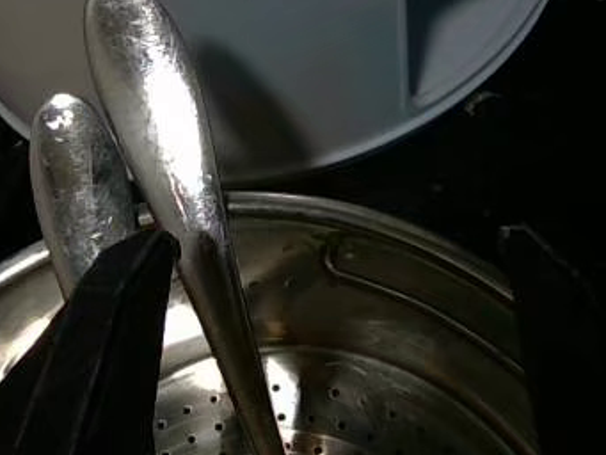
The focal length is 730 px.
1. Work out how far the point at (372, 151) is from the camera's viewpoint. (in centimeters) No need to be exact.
roughly 22 centimetres
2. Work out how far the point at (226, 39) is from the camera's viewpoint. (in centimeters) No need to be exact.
roughly 16 centimetres
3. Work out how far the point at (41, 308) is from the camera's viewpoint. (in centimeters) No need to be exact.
roughly 19 centimetres
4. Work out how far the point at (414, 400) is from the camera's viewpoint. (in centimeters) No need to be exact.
roughly 19 centimetres
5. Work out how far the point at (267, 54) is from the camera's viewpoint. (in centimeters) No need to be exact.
roughly 17 centimetres
